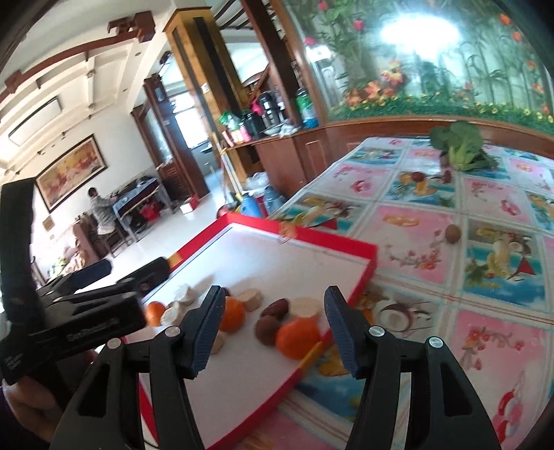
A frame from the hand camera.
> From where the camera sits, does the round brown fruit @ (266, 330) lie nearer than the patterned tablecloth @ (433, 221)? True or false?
true
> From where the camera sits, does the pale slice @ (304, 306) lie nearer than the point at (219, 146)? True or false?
true
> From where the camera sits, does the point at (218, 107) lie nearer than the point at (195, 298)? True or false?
false
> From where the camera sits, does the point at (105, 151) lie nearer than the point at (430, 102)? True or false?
false
